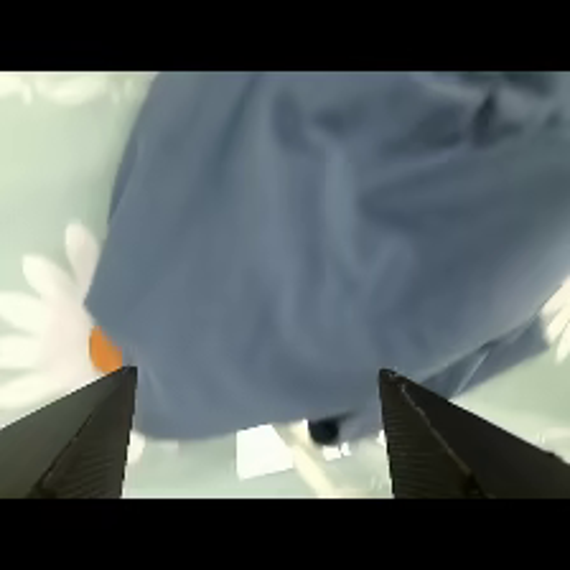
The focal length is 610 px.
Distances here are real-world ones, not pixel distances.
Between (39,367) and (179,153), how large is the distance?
111 millimetres

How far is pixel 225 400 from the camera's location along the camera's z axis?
0.994 feet

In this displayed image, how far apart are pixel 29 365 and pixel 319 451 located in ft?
0.534

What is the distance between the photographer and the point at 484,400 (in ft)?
1.278

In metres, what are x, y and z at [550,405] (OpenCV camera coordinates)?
(0.196, 0.076, 0.419)

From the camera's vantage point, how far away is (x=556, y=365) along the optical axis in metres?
0.413

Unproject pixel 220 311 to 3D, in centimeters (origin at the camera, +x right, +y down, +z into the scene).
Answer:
(-2.2, 0.8, 29.3)

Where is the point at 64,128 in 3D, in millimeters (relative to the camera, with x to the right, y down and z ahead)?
(-82, -68, 248)

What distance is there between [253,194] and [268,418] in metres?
0.115

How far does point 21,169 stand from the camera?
244mm

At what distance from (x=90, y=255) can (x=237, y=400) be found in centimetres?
10.3

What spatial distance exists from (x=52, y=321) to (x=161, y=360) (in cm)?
5.3

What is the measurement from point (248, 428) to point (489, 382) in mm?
169

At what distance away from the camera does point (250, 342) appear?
0.993 ft

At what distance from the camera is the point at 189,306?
28.6cm

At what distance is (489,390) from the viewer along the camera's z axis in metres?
0.390

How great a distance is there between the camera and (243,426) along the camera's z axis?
0.311m

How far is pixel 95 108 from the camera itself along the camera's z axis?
0.252 metres
